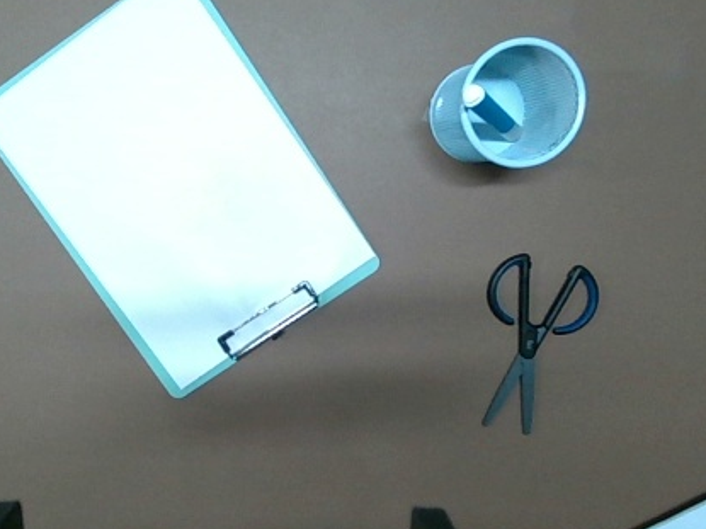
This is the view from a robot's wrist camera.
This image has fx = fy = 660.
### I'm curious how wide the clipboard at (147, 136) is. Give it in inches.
I'd put it at 8.7 inches.

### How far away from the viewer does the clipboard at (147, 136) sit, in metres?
I'd estimate 0.562 metres.

